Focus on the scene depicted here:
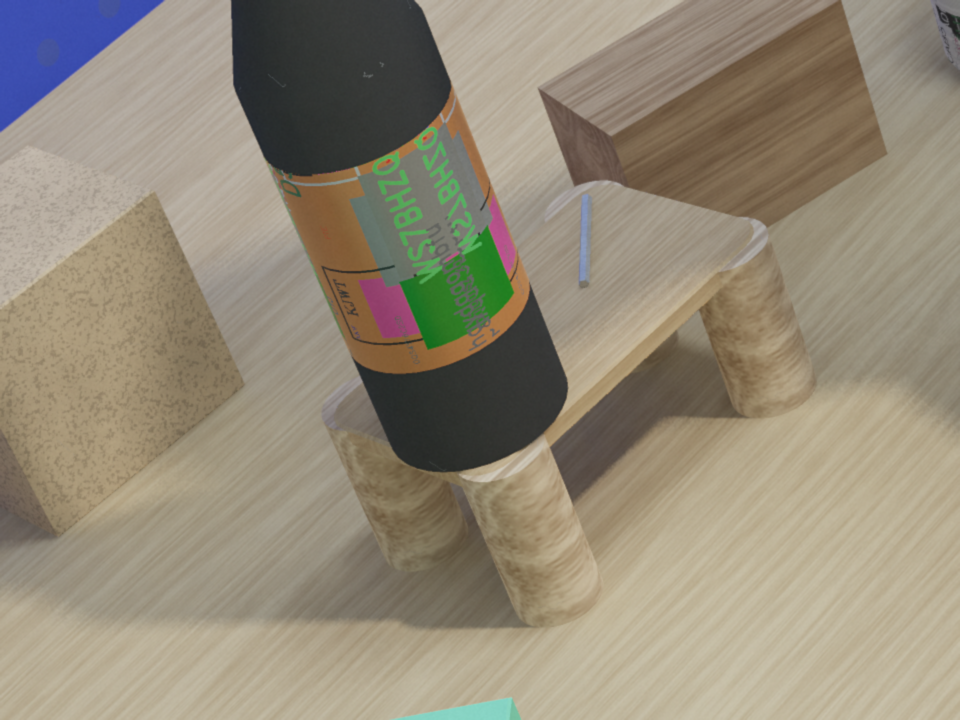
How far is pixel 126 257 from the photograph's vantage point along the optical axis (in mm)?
1103

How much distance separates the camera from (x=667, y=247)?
40.15 inches

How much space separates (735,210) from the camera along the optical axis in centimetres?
111.5

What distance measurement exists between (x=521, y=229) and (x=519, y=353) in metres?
0.237

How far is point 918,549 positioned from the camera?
958mm

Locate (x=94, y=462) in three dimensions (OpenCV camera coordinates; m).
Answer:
(-0.139, 0.037, 1.116)

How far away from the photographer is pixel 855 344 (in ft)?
3.450

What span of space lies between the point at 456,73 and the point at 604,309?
30.9 centimetres

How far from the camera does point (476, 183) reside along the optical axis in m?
0.921

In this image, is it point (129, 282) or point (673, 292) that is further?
point (129, 282)

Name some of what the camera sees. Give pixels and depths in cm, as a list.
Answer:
- block (722, 107): 109.4 cm

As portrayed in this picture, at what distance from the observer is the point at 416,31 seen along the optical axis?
892 mm

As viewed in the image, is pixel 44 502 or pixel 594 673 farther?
pixel 44 502

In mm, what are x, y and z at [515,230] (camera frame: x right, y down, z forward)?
(14, -49, 1179)

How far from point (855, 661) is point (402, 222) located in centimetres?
18.9

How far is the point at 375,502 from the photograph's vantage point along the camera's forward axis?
101.6 centimetres

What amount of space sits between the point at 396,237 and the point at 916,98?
1.054 feet

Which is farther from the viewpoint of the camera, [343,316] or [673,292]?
[673,292]
